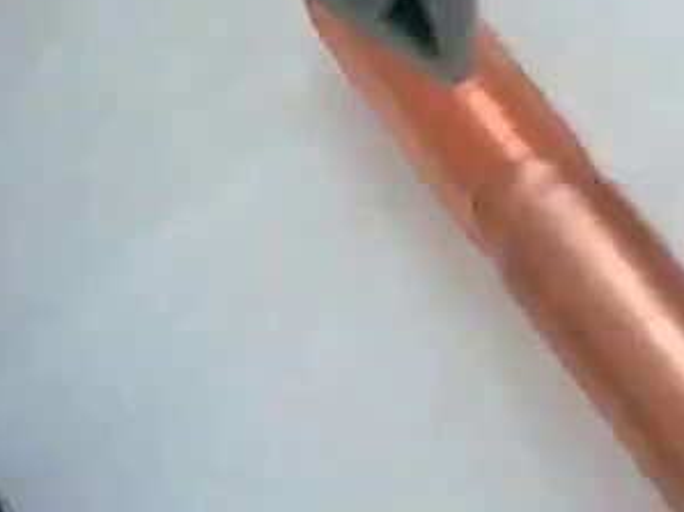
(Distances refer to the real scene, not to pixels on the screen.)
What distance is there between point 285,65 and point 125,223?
0.136 ft

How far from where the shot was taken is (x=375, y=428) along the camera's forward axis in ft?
0.641

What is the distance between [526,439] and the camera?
0.194 meters

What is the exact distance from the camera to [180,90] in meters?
0.169

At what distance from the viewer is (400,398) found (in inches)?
7.54

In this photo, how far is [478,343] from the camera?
184mm

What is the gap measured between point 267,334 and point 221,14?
0.058 metres

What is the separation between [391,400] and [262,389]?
2.4cm

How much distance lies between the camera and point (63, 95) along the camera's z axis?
17.3 cm

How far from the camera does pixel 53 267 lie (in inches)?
7.41

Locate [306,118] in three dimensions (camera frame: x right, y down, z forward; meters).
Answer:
(-0.006, -0.022, 0.169)

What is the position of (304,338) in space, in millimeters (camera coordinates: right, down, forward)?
(-7, 15, 188)

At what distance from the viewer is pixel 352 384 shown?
0.191m
